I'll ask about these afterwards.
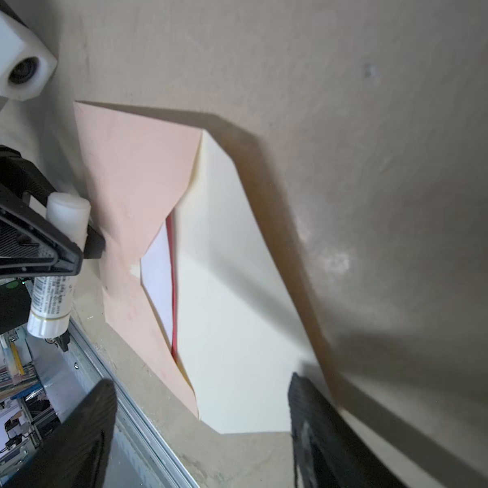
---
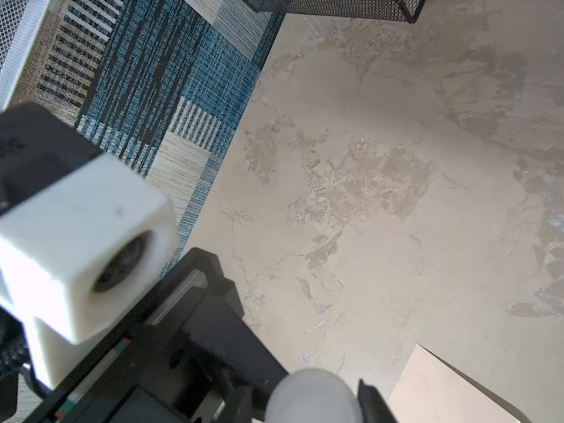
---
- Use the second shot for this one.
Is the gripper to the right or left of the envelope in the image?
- left
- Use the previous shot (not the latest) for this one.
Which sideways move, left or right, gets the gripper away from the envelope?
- right
